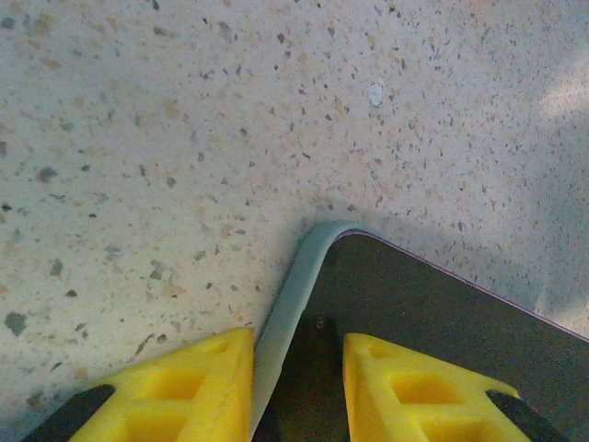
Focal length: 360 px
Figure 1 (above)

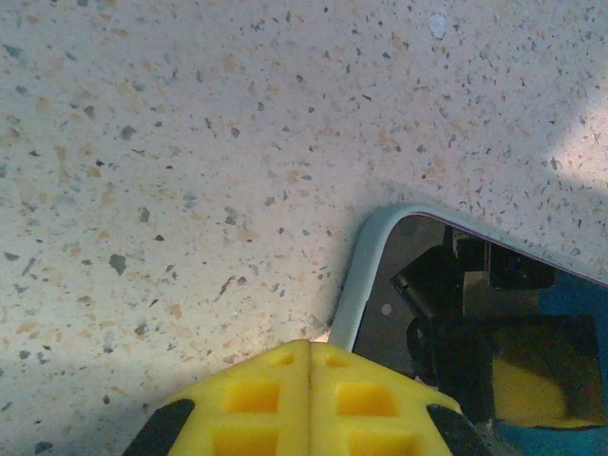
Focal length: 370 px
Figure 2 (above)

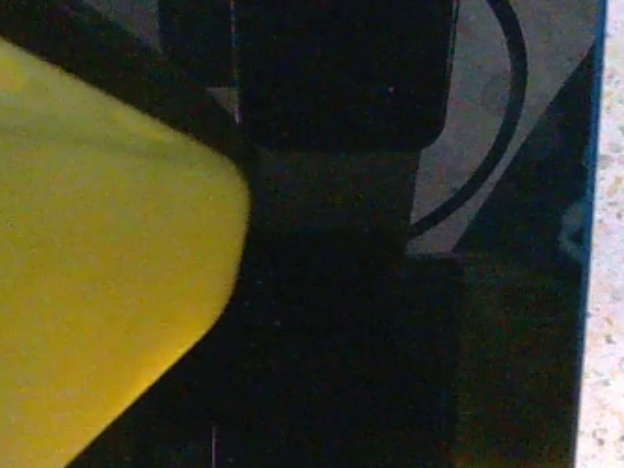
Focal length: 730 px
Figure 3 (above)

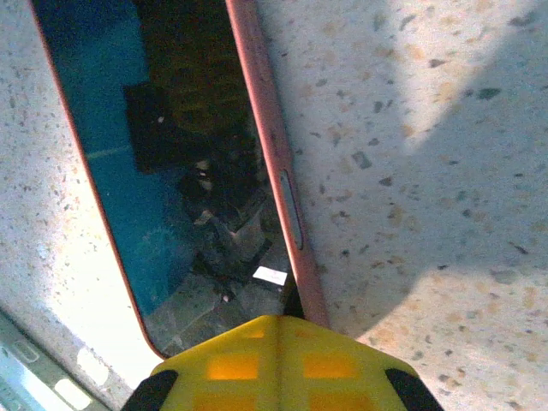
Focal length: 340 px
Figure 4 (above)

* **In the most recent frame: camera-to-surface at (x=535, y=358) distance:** 7.4 cm.
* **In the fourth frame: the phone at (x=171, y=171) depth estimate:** 10.0 cm.
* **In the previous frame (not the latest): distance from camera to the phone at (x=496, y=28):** 7.1 cm.
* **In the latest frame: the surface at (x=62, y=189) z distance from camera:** 14.4 cm.
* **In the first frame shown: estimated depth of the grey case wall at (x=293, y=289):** 9.9 cm.
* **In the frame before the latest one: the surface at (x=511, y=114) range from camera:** 7.3 cm.
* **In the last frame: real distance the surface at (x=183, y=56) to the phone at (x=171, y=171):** 3.2 cm.
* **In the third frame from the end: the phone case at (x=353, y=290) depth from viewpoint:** 10.0 cm.
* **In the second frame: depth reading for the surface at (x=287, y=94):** 9.6 cm.
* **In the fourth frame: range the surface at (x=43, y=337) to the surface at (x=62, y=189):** 10.5 cm.
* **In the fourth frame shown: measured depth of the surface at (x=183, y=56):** 8.8 cm.
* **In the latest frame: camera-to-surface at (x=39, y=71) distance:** 13.0 cm.
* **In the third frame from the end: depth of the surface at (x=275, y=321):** 9.6 cm.
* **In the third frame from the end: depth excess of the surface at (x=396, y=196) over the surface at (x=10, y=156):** 4.0 cm.
